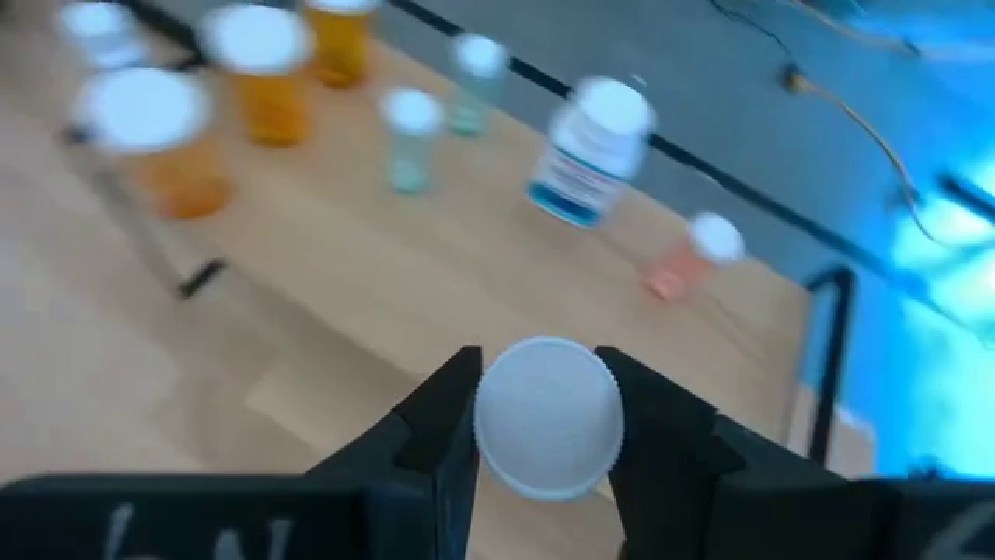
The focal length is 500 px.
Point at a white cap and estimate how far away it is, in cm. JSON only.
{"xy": [548, 405], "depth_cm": 8.9}
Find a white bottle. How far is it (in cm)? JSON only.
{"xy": [602, 123], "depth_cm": 26.8}
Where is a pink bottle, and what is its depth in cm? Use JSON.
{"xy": [709, 249], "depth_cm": 26.9}
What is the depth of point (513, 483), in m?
0.087
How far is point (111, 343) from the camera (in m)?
0.372
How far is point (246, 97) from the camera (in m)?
0.270
